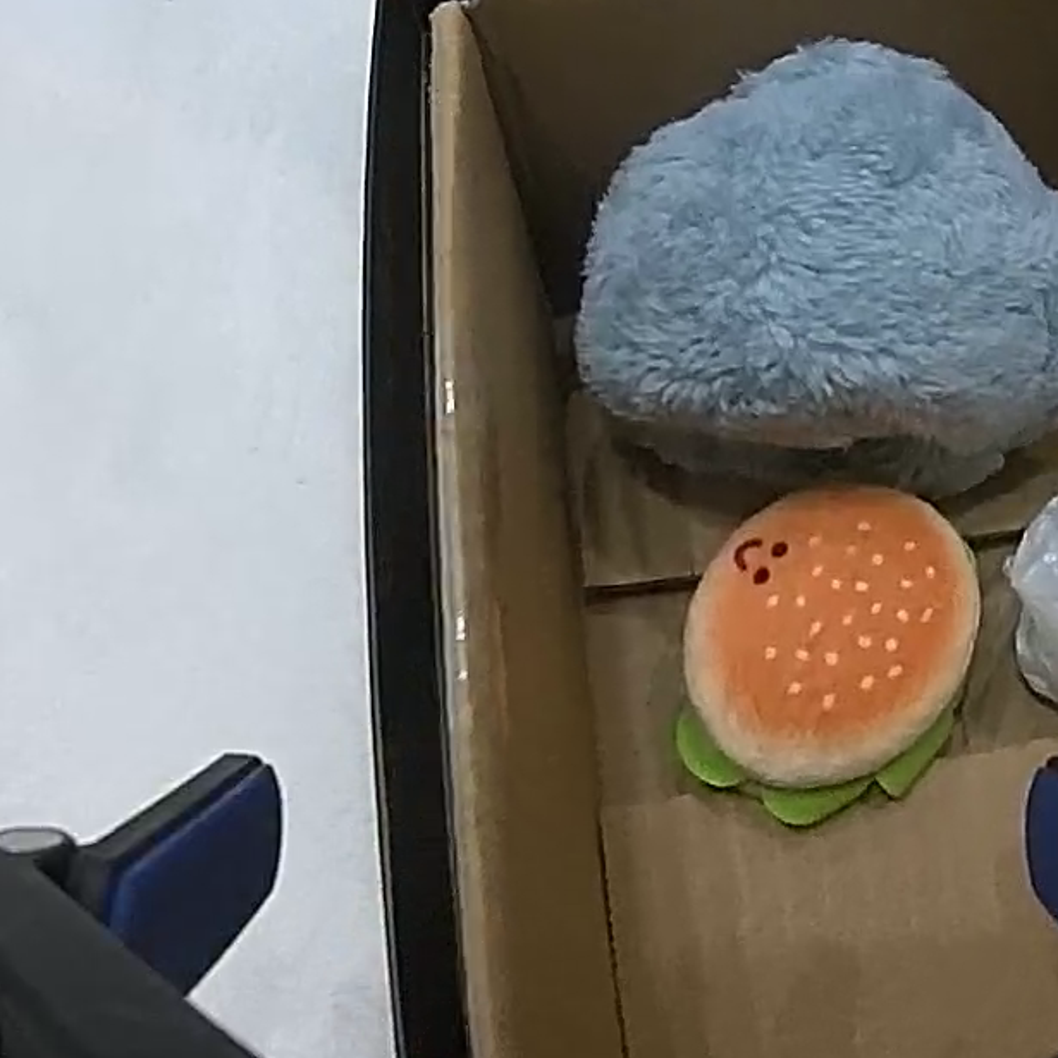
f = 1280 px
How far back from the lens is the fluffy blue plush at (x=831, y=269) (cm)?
Looks like 19.9 centimetres.
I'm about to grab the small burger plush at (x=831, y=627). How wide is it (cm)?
4.9 centimetres or so.
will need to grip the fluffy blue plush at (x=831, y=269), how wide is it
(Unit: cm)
It measures about 8.7 centimetres.
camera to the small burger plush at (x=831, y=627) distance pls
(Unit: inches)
Approximately 8.5 inches.
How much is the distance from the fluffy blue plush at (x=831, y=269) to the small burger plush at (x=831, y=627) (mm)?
About 60 millimetres, straight-line.
